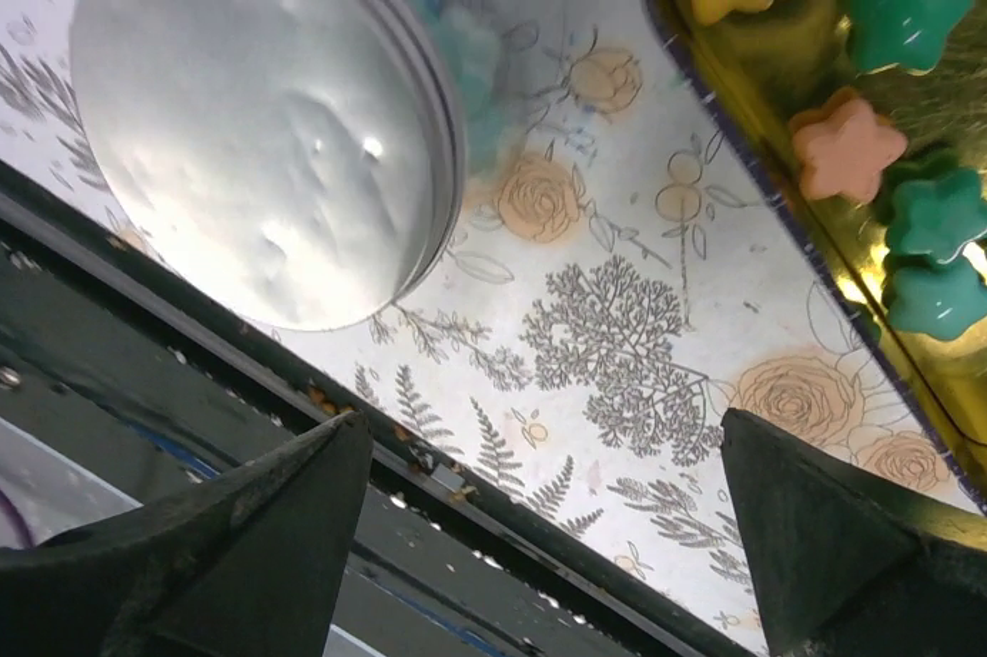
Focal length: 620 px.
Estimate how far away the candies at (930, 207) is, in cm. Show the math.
Real size ≈ 2.1 cm
Opposite edges: (915, 180), (959, 256)
Size in the image = √((959 − 915)² + (256 − 180)²) = 88 px
Distance = focal length × real size ÷ size in the image = 620 × 2.1 ÷ 88 = 14.8 cm
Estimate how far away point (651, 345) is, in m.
0.20
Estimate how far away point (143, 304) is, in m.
0.26
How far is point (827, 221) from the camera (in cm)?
16.6
